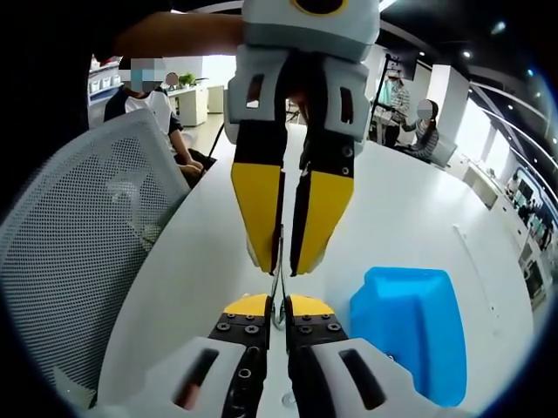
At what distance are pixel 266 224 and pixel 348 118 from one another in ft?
0.222

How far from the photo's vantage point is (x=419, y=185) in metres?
0.416

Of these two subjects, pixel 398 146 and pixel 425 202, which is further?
pixel 398 146

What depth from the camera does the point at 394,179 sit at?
40.8 centimetres

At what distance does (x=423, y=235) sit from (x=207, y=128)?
10.631 ft

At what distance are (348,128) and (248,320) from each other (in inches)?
4.11

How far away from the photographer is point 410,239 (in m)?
0.249

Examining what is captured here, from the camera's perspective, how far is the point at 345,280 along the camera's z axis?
0.618 ft

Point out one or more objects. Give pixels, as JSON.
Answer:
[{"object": "thin metal tweezers", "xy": [276, 286]}]

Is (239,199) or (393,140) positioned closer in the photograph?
(239,199)

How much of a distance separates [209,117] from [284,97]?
13.380ft

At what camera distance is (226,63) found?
118.85 inches

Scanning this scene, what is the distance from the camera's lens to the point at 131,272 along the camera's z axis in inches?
6.60

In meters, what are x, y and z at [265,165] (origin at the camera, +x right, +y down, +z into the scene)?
(-0.006, -0.020, 0.075)

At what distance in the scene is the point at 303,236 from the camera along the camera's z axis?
7.7 cm

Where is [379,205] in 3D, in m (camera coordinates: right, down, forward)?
(0.184, -0.013, 0.307)

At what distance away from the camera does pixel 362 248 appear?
22.6cm

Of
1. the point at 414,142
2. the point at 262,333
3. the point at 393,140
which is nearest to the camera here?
the point at 262,333
